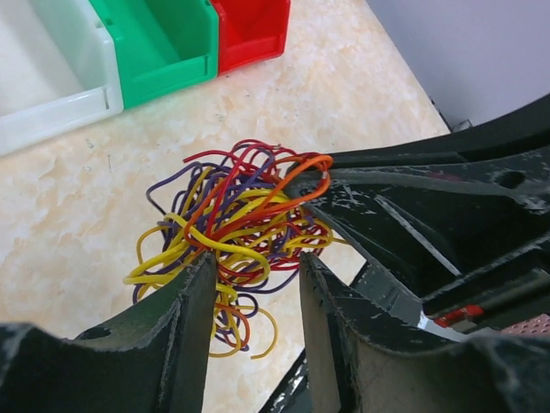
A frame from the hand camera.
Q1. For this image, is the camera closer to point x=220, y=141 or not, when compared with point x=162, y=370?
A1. no

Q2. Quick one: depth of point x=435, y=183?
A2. Depth: 0.143 metres.

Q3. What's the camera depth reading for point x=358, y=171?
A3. Maybe 0.151 metres.

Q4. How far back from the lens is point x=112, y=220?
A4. I'd estimate 0.349 metres.

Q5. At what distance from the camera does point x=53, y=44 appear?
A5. The depth is 0.357 metres.

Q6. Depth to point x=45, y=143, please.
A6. 0.333 metres from the camera.

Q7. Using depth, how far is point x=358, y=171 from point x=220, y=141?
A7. That's roughly 0.314 metres.

